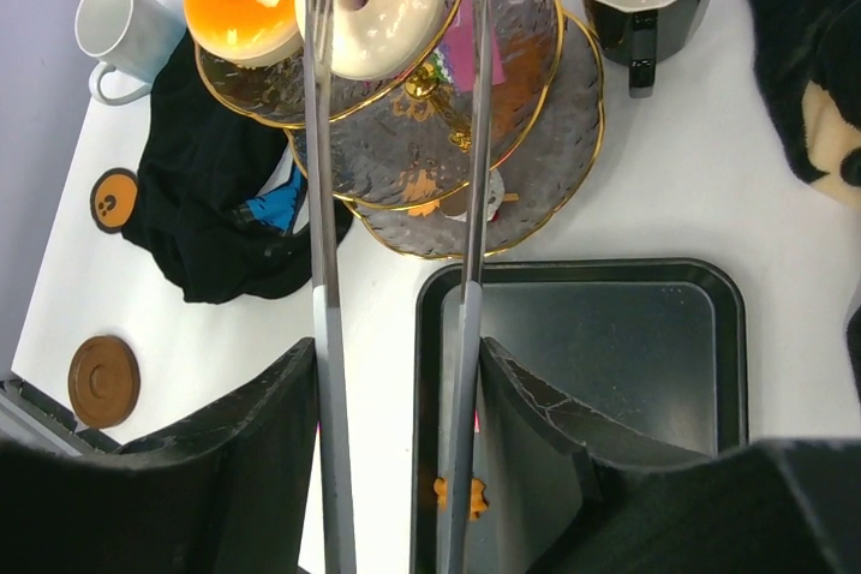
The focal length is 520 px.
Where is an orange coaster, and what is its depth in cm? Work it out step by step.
Location: (113, 196)
Endpoints: (114, 168), (114, 232)
Size in pixels = 232 - 168 = 64 px
Real size ≈ 8.1 cm
Depth = focal length · real size / size in pixels = 520 · 8.1 / 64 = 65.8 cm
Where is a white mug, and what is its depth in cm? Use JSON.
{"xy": [130, 33], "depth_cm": 52.8}
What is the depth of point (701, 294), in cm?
37.8
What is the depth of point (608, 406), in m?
0.40
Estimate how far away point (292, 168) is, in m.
0.46
